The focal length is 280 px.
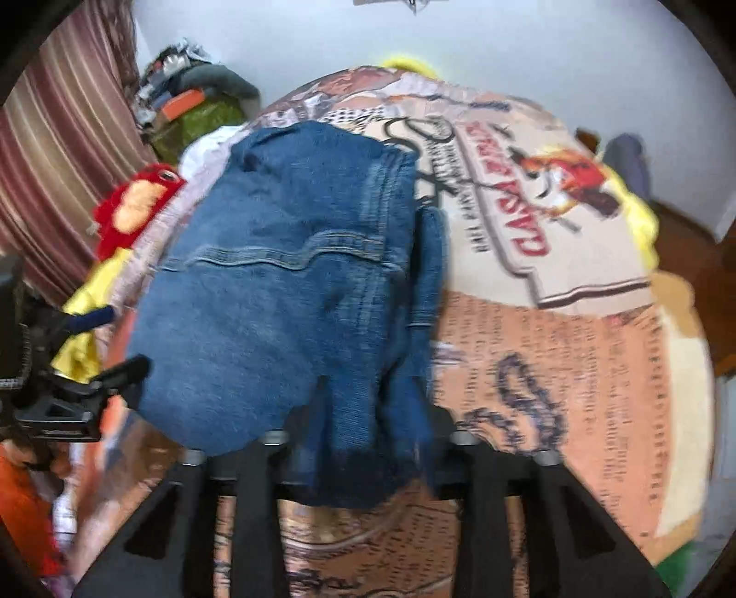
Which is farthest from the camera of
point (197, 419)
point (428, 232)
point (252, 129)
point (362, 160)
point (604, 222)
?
point (252, 129)

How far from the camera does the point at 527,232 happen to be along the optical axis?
225mm

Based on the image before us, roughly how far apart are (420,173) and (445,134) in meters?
0.085

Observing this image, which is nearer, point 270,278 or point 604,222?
point 270,278

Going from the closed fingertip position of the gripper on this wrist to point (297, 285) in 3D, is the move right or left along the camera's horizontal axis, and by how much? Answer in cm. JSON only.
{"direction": "left", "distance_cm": 4.1}

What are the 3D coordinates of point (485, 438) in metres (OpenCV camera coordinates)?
(0.072, 0.080, 0.153)

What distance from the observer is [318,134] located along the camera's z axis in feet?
0.564

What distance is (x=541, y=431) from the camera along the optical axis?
14.7 centimetres

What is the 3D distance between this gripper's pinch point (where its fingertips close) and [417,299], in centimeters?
6.5

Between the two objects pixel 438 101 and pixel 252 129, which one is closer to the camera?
pixel 438 101

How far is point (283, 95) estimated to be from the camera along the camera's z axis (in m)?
1.205

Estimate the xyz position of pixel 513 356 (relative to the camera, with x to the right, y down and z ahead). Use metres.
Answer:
(0.099, 0.032, 0.176)

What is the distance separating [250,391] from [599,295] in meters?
0.266

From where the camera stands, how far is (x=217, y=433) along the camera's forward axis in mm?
123

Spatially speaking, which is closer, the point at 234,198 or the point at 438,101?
the point at 234,198

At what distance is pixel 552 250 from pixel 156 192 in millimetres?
761

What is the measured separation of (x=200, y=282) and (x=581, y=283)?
0.295 metres

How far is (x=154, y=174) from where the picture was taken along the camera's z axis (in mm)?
485

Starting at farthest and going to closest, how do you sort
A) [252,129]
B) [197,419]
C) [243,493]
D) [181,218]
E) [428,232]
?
[252,129] → [181,218] → [428,232] → [197,419] → [243,493]

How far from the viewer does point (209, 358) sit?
0.139 meters

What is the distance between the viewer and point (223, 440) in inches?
4.83

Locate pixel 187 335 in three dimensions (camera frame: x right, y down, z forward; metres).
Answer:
(-0.114, 0.015, 0.148)

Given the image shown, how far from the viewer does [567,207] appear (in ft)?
0.770

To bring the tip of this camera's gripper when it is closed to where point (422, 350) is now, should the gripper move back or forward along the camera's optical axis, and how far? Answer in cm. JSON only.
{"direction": "forward", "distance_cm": 2.7}

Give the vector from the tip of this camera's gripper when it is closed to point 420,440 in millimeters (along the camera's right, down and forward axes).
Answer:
(14, 3, -50)

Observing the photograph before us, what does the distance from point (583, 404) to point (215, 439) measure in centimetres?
22.9

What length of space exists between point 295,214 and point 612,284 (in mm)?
269
